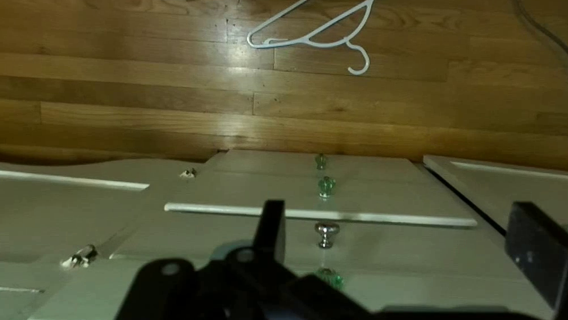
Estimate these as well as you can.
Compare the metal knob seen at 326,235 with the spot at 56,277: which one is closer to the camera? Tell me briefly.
The spot at 56,277, by the look of it.
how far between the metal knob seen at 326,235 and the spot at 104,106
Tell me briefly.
About 83.2 cm.
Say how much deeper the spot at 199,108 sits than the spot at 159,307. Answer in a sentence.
Depth difference is 99.7 cm.
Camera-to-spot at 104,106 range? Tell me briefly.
About 110.6 cm from the camera.
